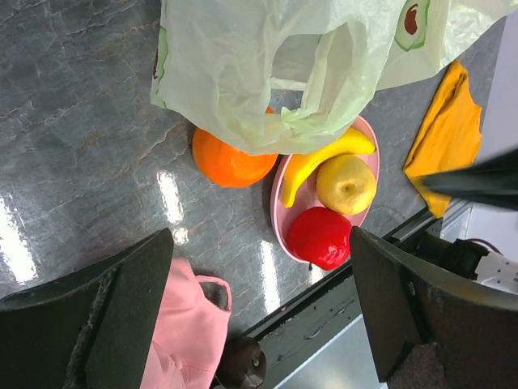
In the unaltered camera image, is the round yellow fruit at 346,181 to the left or right of the gripper?
right
If the banana at 353,142 and the orange at 223,164 got mixed up and traded places, where would the banana at 353,142 sit relative to the orange at 223,164 afterward, left or right?
left
If the orange at 223,164 and the round yellow fruit at 346,181 swapped places, on which side of the orange at 223,164 would the round yellow fruit at 346,181 then be in the image, left or right?
left
